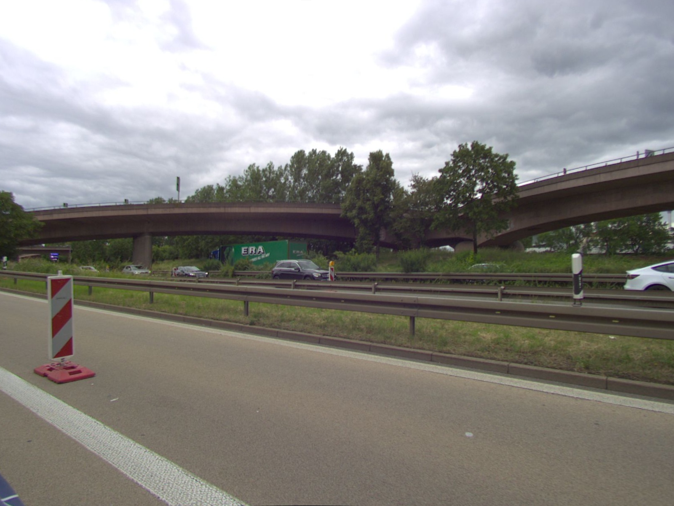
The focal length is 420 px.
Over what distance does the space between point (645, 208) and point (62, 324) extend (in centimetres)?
4050

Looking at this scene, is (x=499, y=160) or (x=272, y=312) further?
(x=499, y=160)

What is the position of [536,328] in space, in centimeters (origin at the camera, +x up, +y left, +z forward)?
(-97, -263, 577)

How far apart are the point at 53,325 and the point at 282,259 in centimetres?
3321

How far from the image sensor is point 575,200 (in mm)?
40372

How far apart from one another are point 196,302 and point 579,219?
40.3m

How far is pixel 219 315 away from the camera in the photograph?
31.0 ft

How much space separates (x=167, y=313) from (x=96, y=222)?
157 ft

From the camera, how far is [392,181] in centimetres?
4926

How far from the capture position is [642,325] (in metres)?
5.06

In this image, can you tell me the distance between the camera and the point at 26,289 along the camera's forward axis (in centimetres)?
1700

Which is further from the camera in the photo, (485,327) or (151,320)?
(151,320)

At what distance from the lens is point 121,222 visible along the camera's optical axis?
50.6 m

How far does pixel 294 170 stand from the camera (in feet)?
255

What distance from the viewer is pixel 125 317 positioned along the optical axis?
34.4 ft

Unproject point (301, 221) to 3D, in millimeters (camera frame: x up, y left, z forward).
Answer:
(4192, 4926, 57036)

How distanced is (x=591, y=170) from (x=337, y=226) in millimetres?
31755

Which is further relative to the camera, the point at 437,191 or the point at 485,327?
the point at 437,191

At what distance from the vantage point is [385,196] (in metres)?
51.9

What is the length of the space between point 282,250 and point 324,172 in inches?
1282

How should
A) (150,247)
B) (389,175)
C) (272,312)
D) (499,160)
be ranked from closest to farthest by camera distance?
(272,312) → (499,160) → (389,175) → (150,247)

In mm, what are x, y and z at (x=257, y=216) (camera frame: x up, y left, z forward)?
(4489, 10052, 52055)

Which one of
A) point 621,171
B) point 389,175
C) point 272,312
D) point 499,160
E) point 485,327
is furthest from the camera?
point 389,175
